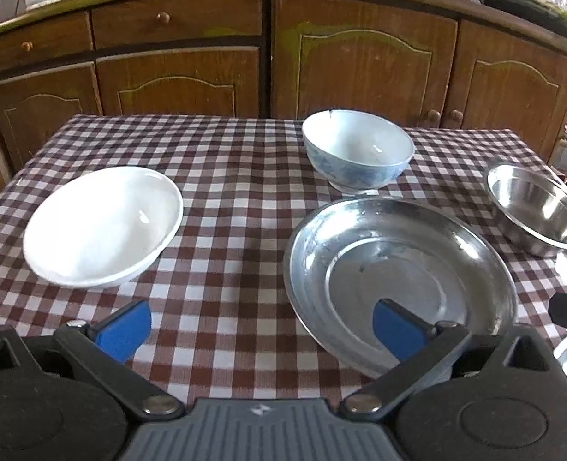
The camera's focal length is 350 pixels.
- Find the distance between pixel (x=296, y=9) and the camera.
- 54.7 cm
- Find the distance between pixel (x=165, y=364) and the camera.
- 23.1 cm
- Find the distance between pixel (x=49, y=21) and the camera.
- 52.7 cm
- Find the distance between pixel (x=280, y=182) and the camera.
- 40.0 cm
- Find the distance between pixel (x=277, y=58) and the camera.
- 61.2 cm
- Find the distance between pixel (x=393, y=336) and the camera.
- 12.2 cm
